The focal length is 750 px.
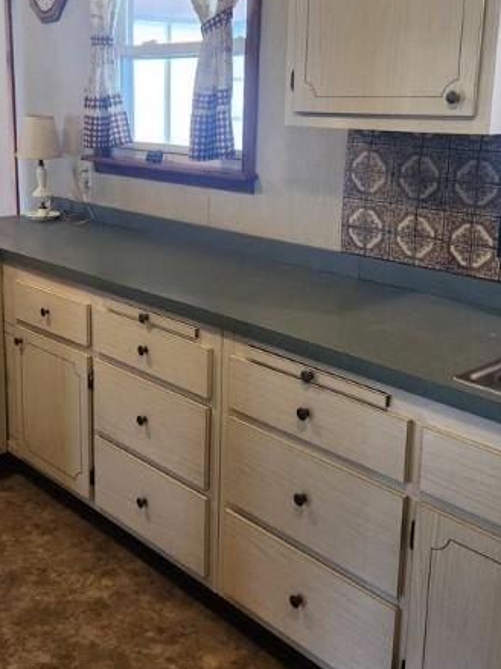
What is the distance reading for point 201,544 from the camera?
213cm

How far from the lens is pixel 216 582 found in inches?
83.4

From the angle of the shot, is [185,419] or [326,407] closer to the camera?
[326,407]

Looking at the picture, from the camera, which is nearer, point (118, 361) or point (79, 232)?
point (118, 361)

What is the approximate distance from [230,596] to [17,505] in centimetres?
98

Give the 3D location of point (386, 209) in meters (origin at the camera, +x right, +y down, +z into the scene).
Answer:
(0.39, -0.36, 2.18)

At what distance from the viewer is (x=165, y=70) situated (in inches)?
111

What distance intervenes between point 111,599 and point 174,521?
0.97ft

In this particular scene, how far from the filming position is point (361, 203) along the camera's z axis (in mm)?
2236

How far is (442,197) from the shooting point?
205cm

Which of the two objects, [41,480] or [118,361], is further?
[41,480]

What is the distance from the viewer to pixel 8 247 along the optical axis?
2.58 m

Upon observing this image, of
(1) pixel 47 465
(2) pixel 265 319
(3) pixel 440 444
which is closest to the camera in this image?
(3) pixel 440 444

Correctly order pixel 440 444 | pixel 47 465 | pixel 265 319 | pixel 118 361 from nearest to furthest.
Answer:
pixel 440 444
pixel 265 319
pixel 118 361
pixel 47 465

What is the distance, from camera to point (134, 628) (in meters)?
2.13

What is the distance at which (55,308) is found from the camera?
2.40m

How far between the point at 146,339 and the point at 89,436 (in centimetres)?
49

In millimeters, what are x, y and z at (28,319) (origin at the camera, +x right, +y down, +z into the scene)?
(-768, -53, 2538)

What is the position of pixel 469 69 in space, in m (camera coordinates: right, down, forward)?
(0.47, -0.57, 1.60)

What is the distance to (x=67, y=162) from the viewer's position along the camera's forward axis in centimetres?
320

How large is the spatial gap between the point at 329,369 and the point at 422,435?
24 cm

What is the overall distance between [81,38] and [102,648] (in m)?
2.30

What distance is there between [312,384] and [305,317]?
0.68 feet
